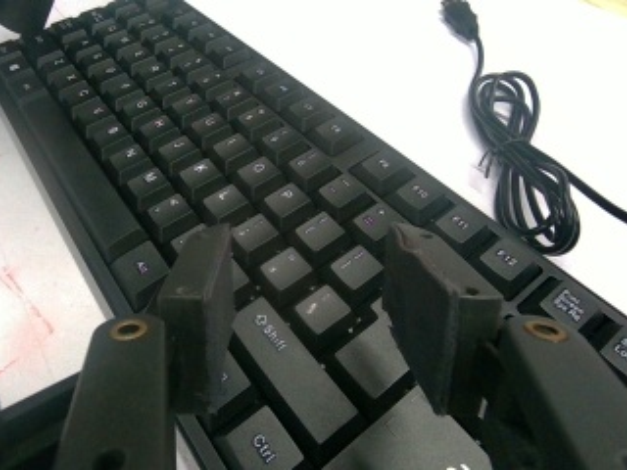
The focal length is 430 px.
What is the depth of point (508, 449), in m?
0.068
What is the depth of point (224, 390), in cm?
12.0
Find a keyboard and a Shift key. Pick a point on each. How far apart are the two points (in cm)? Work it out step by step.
Keyboard: at (181, 140), depth ≈ 18.4 cm
Shift key: at (320, 416), depth ≈ 11.4 cm
Gap across the image ≈ 10.4 cm
Depth gap = 18.4 - 11.4 = 7.0 cm
Total distance = √(gap across the image² + depth gap²) = √(10.4² + 7.0²) = 12.5 cm
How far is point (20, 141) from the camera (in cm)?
20.0
